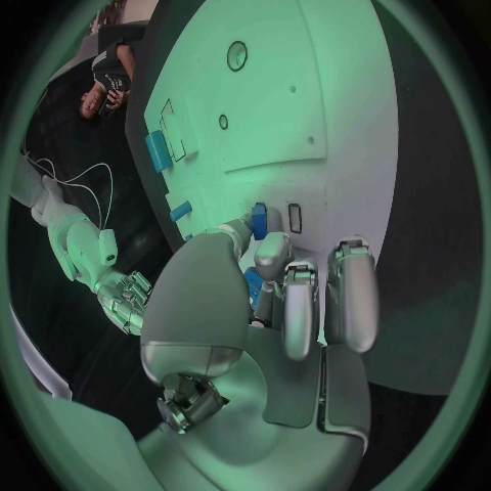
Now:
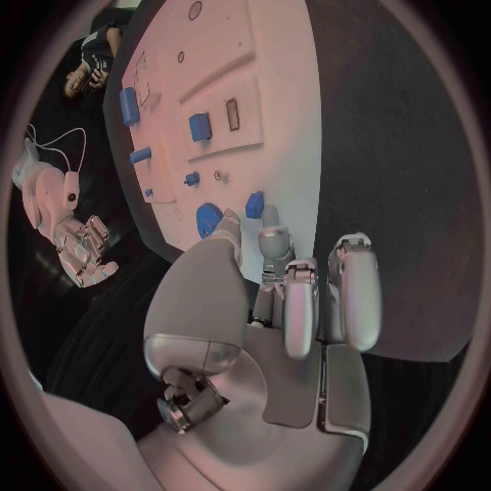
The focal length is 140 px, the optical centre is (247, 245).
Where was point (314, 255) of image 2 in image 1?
hidden
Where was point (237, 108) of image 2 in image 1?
[301, 215]
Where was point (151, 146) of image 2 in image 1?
[191, 200]
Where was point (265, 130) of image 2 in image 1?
[326, 239]
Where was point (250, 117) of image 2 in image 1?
[313, 227]
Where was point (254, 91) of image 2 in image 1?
[321, 204]
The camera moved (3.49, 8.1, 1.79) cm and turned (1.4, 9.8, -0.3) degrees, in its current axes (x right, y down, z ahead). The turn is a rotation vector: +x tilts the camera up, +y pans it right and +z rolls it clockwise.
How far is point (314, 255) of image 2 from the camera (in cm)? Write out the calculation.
In image 1: hidden, so can't triangulate
Depth by eye ~ 14.2 cm
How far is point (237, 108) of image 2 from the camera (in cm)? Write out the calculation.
In image 1: (301, 215)
Lens distortion: small
Corrected for the turn = (301, 215) rotated by (-1.4, -9.8, 0.3) degrees = (275, 220)
Parallax in y = 220 - 108 = 112 px
Pixels from centre = 220 - 245 = -25 px
Depth = (focal length * move down - pixels from centre * move ahead) / parallax = (140 * 8.1 - (-25) * 1.79) / 112 = (1134 - (-44.75)) / 112 = 1178.75 / 112 = 10.5 cm
